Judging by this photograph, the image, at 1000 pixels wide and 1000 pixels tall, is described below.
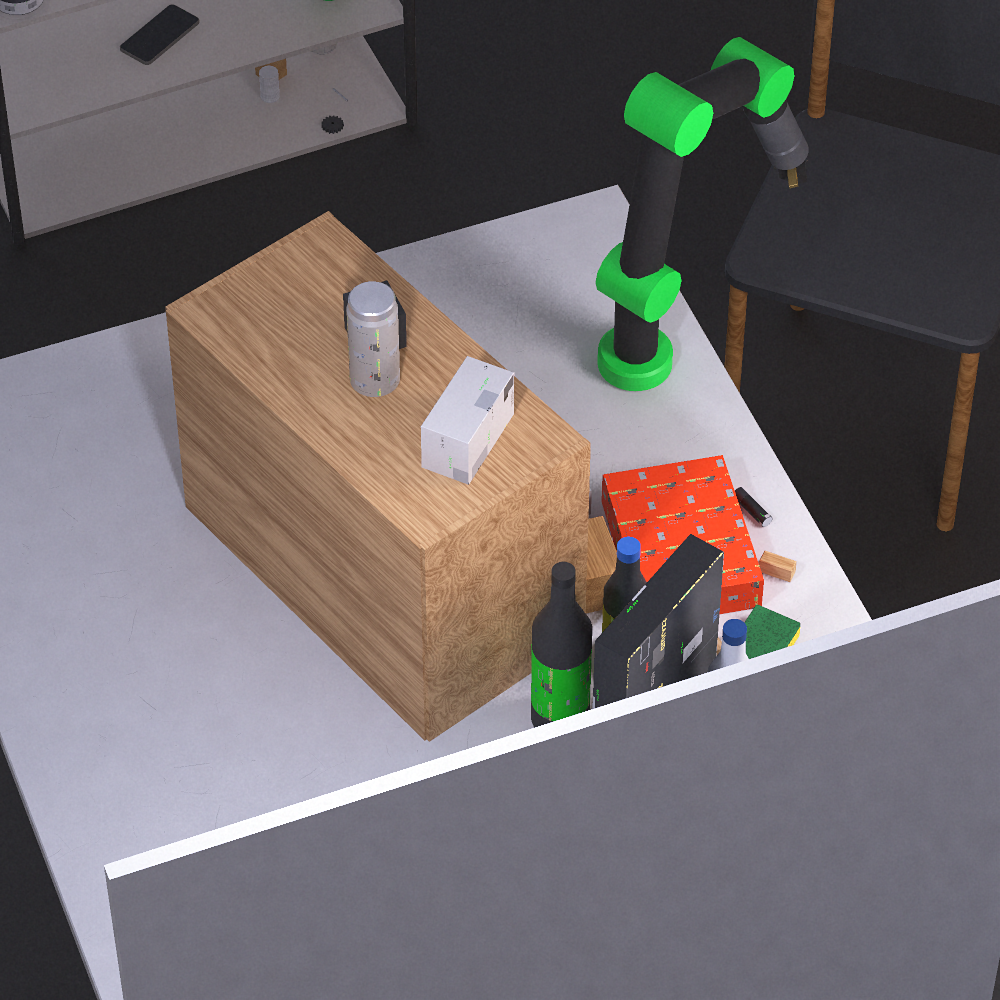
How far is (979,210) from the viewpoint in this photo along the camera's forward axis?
19.083ft

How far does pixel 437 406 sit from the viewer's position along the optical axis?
14.595 feet

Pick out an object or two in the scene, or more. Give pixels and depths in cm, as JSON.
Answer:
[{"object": "battery", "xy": [753, 507], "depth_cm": 493.4}, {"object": "bottle", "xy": [560, 653], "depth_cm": 456.5}]

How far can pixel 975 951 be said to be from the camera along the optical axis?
186.29 inches

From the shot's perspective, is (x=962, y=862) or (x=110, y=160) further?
(x=110, y=160)

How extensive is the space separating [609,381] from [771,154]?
1.303 feet

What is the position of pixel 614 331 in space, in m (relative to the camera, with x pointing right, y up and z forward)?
(0.159, 0.234, 5.067)

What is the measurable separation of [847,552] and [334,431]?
163.7cm

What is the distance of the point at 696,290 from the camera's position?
6334mm

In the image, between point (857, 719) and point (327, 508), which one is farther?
point (327, 508)

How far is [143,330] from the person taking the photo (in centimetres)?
516.5

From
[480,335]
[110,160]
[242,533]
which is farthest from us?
[110,160]

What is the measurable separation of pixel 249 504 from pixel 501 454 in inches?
16.83

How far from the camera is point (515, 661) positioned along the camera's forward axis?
4728 millimetres

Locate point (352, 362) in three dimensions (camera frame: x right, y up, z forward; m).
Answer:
(-0.183, 0.170, 4.526)

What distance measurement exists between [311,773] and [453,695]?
20.7 cm

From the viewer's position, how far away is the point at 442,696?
4655mm

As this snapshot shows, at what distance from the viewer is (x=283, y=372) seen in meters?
4.589
